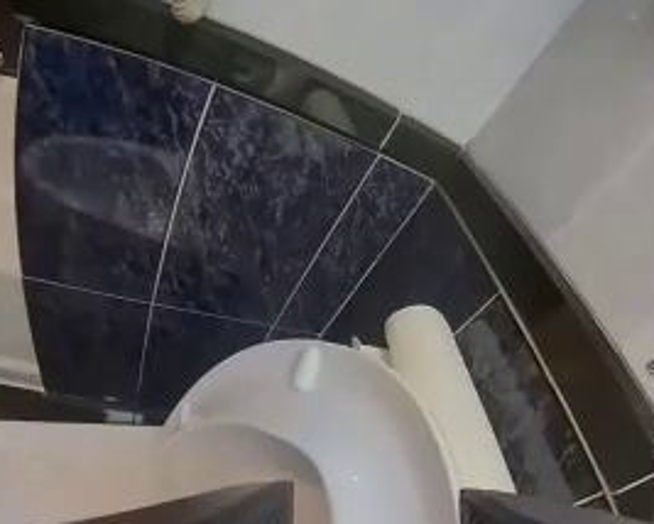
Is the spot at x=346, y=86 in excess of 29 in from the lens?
no

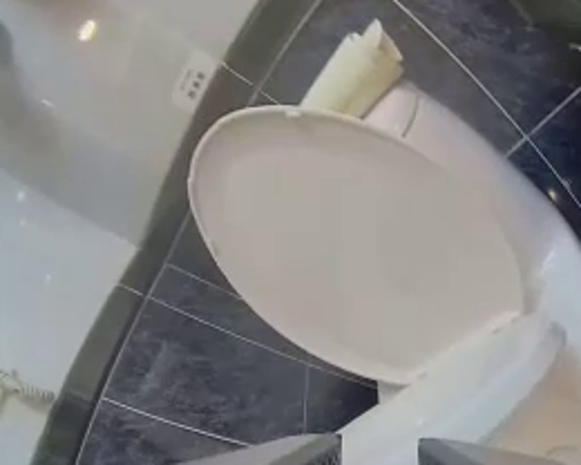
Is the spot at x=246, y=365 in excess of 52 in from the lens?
no

